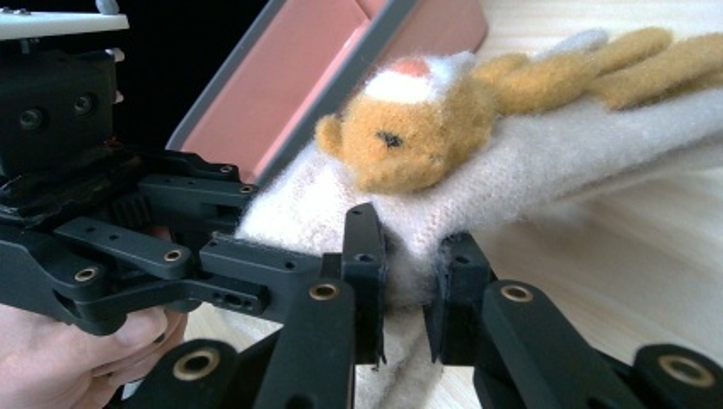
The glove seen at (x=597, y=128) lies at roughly 9.7 cm from the camera.
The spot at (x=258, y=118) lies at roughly 38.7 cm from the camera.
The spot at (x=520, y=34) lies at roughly 26.6 cm from the camera.
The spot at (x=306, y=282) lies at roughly 9.0 cm from the camera.
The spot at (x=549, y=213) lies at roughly 19.7 cm from the camera.
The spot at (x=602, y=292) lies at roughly 16.8 cm from the camera.
